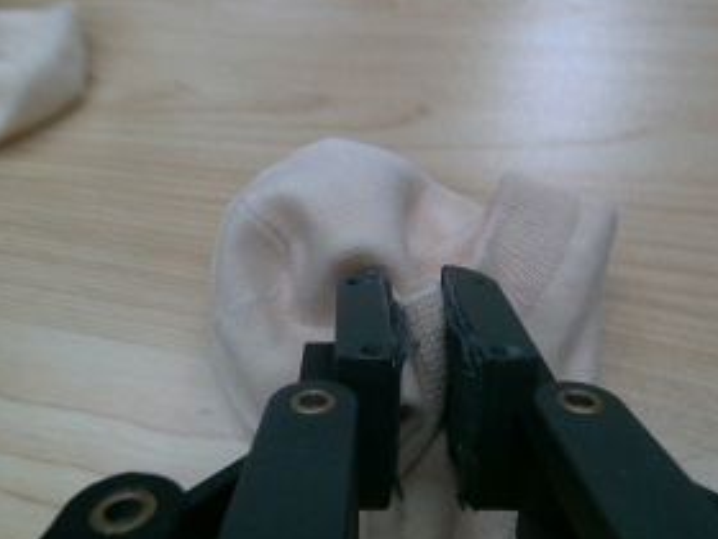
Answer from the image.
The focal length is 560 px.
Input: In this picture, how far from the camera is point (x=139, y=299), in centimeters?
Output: About 14.4cm
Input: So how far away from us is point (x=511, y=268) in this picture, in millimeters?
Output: About 112mm
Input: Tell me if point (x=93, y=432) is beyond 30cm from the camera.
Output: No
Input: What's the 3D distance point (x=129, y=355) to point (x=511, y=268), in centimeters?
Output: About 9.1cm
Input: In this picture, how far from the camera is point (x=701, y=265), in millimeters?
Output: About 136mm
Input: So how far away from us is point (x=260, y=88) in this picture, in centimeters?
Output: About 18.9cm
